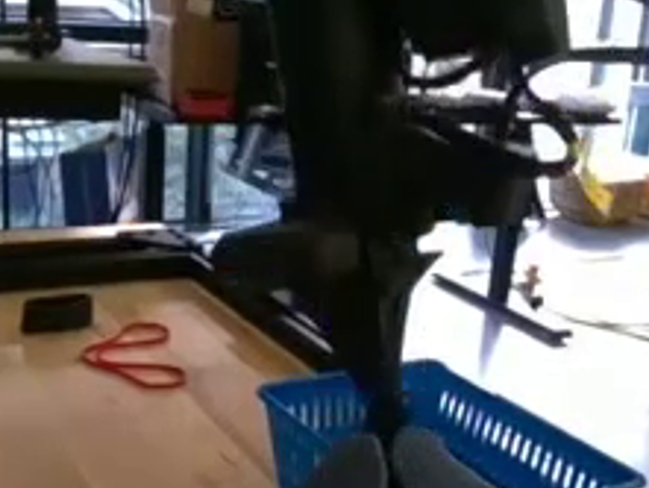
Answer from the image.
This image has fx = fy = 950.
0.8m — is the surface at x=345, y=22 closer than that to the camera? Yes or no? Yes.
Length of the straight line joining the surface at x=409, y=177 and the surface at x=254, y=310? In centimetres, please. 31.8
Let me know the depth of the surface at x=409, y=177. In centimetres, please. 43.0
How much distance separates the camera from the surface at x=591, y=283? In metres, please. 3.777
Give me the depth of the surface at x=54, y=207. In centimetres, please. 304.6
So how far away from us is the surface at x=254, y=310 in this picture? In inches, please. 28.5
